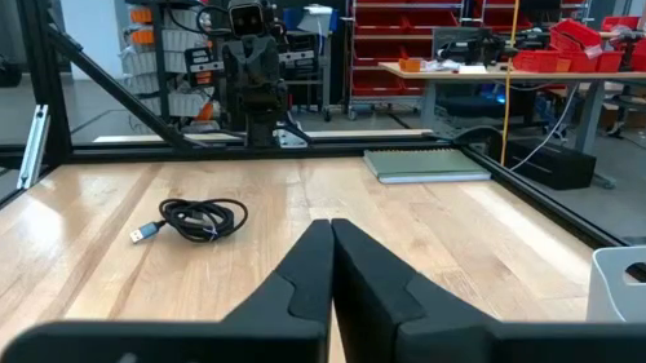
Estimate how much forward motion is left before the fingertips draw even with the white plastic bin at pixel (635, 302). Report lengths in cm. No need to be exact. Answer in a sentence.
The remaining forward travel before the fingers are even with the white plastic bin at pixel (635, 302) is 16 cm.
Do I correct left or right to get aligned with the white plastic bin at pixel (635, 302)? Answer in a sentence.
With respect to the fingers, the white plastic bin at pixel (635, 302) is located on the right.
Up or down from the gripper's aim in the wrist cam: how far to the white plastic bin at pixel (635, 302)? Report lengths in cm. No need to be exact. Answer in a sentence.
Relative to where the jaws point in the wrist view, the white plastic bin at pixel (635, 302) is 15 cm down.
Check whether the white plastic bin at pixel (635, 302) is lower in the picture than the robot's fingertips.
Yes.
